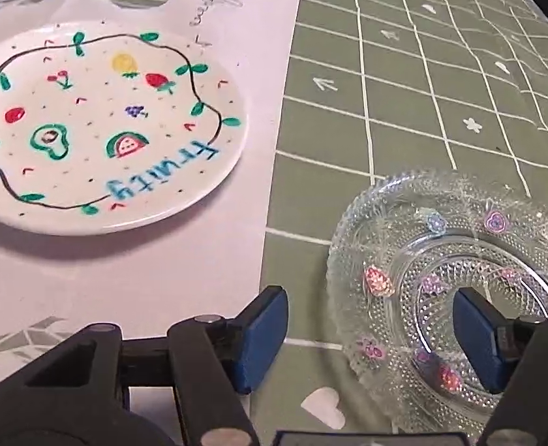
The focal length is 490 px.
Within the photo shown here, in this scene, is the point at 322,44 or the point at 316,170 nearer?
the point at 316,170

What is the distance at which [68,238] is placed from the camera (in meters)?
0.17

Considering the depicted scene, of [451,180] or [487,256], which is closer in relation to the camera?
[487,256]

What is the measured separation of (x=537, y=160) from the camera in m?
0.28

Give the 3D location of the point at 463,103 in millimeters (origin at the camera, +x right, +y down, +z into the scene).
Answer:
(126, -80, 302)

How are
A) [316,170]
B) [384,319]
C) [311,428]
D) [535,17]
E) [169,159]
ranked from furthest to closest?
[535,17]
[316,170]
[169,159]
[384,319]
[311,428]

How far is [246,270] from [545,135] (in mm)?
248

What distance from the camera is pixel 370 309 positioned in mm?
179

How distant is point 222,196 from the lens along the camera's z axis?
201mm

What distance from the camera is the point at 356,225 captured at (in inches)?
7.90

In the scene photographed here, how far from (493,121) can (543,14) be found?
36.1cm

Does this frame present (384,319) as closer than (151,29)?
Yes

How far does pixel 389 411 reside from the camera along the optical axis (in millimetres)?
154

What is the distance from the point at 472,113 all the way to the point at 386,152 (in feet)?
0.31

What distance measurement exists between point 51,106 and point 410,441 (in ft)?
0.68

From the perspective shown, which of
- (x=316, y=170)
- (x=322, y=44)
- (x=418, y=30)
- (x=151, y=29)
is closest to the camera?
(x=316, y=170)

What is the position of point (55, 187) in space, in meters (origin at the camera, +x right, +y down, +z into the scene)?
(-0.086, -0.012, 0.177)

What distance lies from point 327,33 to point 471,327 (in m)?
0.26

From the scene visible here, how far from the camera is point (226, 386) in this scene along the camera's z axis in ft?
0.26

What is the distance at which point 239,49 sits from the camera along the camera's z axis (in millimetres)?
280

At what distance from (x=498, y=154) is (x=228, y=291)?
193 millimetres

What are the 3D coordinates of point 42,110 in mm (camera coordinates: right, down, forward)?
(-109, -48, 203)

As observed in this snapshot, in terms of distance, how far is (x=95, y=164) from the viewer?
190 mm
